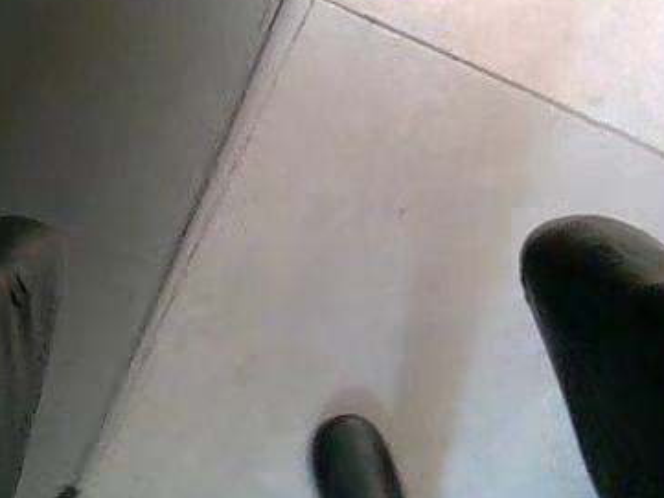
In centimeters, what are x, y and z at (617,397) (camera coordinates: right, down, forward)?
(3.0, 1.6, 8.4)

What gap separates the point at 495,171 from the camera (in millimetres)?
650

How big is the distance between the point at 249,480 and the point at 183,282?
17.3 centimetres

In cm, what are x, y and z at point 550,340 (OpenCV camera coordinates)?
(2.8, 1.2, 10.1)

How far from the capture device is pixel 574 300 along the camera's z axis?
0.091 m

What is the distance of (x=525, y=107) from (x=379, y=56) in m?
0.132

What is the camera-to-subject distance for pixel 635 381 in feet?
0.264

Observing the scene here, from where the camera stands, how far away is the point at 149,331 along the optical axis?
616 millimetres

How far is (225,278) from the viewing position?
0.638m

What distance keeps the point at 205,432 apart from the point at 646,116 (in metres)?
0.458

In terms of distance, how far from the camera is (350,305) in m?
0.638

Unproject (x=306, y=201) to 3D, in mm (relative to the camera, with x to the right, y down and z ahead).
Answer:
(-23, -41, 647)

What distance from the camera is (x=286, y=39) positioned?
2.030 ft

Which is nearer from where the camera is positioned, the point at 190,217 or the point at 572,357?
the point at 572,357

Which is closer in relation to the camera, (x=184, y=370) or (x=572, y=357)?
(x=572, y=357)

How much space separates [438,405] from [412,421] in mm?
25

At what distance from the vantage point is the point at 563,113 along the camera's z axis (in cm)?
65.6

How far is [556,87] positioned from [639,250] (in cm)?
60.3

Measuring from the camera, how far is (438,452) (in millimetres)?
641

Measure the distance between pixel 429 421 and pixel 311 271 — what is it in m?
0.158
